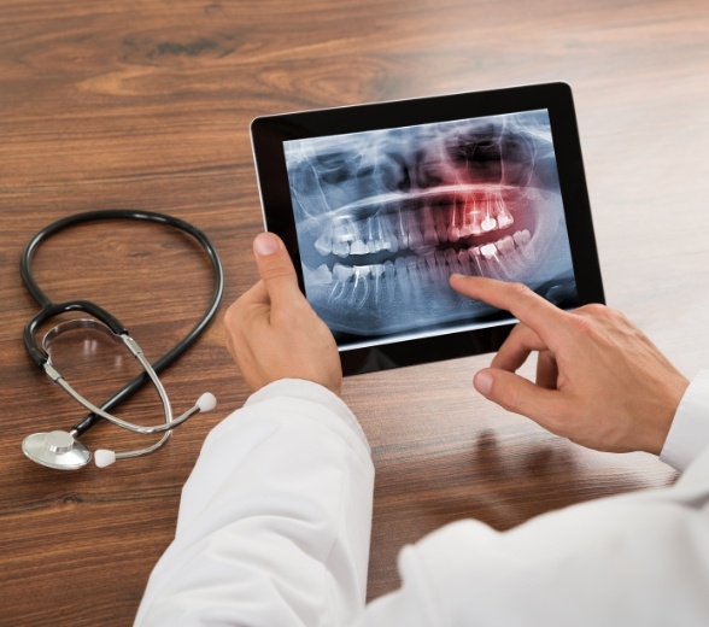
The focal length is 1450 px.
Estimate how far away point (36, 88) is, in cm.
130.1
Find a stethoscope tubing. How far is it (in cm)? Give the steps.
Pixel: (99, 310)
Endpoints: (24, 341), (212, 247)
Size in pixels = √((212 - 24)² + (341 - 247)²) = 210 px
Real size ≈ 16.7 cm
Distance from the camera = focal length × real size / size in pixels = 1450 × 16.7 / 210 = 115.3 cm
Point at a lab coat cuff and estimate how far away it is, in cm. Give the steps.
Pixel: (310, 396)
Endpoints: (264, 386), (365, 435)
Size in pixels = √((365 - 264)² + (435 - 386)²) = 112 px
Real size ≈ 7.9 cm
Distance from the camera = focal length × real size / size in pixels = 1450 × 7.9 / 112 = 102.3 cm
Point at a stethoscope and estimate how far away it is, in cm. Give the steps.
Pixel: (116, 330)
Endpoints: (82, 466), (133, 210)
Size in pixels = √((133 - 82)² + (466 - 210)²) = 261 px
Real size ≈ 19.9 cm
Distance from the camera = focal length × real size / size in pixels = 1450 × 19.9 / 261 = 110.6 cm
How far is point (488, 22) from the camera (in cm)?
142.6
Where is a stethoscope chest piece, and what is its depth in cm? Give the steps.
Pixel: (56, 450)
Endpoints: (22, 443), (91, 458)
Size in pixels = √((91 - 22)² + (458 - 443)²) = 71 px
Real size ≈ 5.2 cm
Distance from the camera = focal length × real size / size in pixels = 1450 × 5.2 / 71 = 106.2 cm
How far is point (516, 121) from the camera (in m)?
1.13
